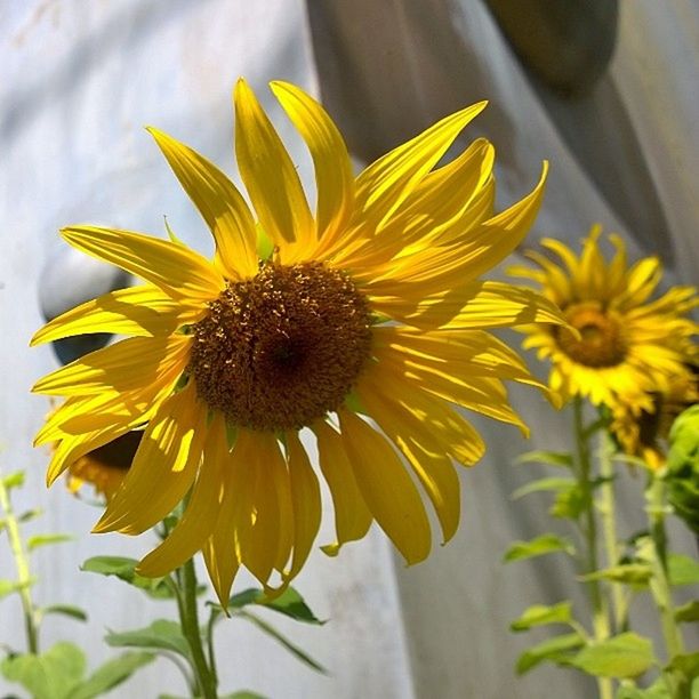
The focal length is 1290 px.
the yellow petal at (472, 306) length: 7.1 centimeters
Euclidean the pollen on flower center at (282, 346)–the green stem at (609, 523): 37.5 centimeters
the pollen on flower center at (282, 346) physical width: 7.6 centimeters
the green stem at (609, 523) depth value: 82.2 centimeters
